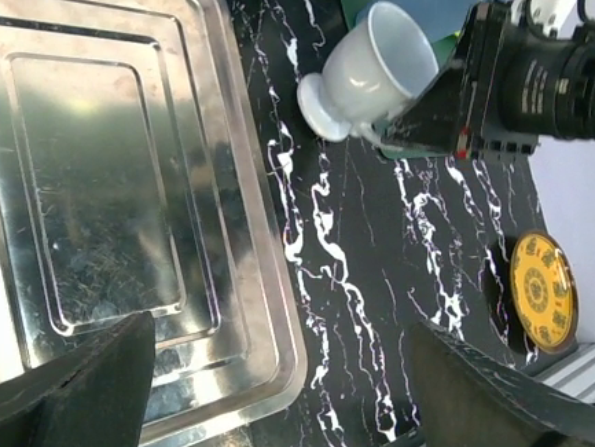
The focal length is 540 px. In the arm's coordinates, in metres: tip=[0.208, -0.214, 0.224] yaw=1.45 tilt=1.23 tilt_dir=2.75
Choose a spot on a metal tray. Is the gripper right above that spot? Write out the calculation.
Metal tray: at (59, 173)
Where the gripper would land: (64, 369)
Gap right in the image ≈ -0.018 m
Gap up in the image ≈ 0.119 m
Image right, in the arm's axes = (cos(yaw), sin(yaw)) = (cos(1.45), sin(1.45)) = (0.121, 0.993)
Image up, in the arm's axes = (-sin(yaw), cos(yaw)) = (-0.993, 0.121)
Move = gap right · image right + gap up · image up = -0.018 · (0.121, 0.993) + 0.119 · (-0.993, 0.121) = (-0.120, -0.003) m
New position = tip + move = (0.208, -0.214) + (-0.120, -0.003) = (0.088, -0.217) m
Length of the move = √((-0.120)² + (-0.003)²) = 0.120 m
Lined up (within 0.02 m)? 0.120 ≥ 0.02, so no
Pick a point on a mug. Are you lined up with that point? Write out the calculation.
Mug: at (382, 66)
Where the gripper would land: (64, 369)
Gap right in the image ≈ 0.165 m
Gap up in the image ≈ 0.220 m
Image right, in the arm's axes = (cos(yaw), sin(yaw)) = (cos(1.45), sin(1.45)) = (0.121, 0.993)
Image up, in the arm's axes = (-sin(yaw), cos(yaw)) = (-0.993, 0.121)
Move = gap right · image right + gap up · image up = 0.165 · (0.121, 0.993) + 0.220 · (-0.993, 0.121) = (-0.198, 0.190) m
New position = tip + move = (0.208, -0.214) + (-0.198, 0.190) = (0.010, -0.024) m
Length of the move = √((-0.198)² + 0.190²) = 0.274 m
Lined up (within 0.02 m)? 0.274 ≥ 0.02, so no
